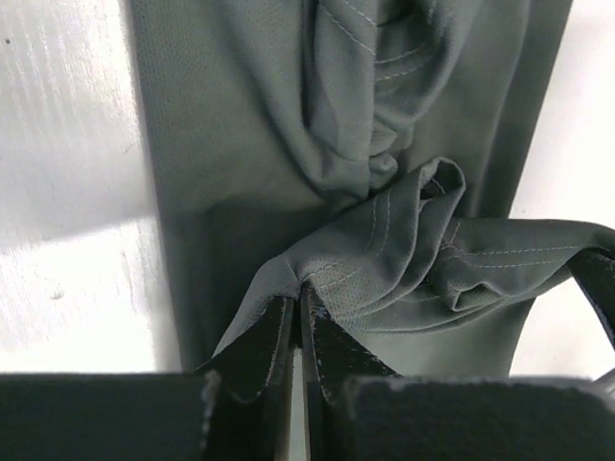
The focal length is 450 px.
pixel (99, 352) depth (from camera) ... 7 in
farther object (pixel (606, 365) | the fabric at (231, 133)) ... pixel (606, 365)
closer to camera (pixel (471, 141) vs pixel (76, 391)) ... pixel (76, 391)
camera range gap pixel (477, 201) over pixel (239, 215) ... 2 in
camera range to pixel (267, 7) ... 5 in
